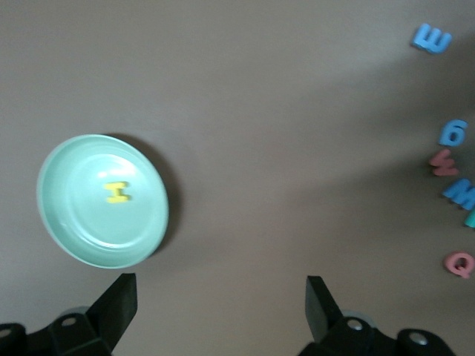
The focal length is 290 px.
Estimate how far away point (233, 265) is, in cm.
43.3
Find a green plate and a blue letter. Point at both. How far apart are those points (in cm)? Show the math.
Green plate: pixel (102, 202), depth ≈ 43.3 cm
Blue letter: pixel (427, 40), depth ≈ 34.6 cm
Gap in the image plane ≈ 48.0 cm
Depth gap = 43.3 − 34.6 = 8.7 cm
Total distance = √(gap in the image plane² + depth gap²) = √(48.0² + 8.7²) = 48.8 cm
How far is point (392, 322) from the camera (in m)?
0.421
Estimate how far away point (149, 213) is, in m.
0.422
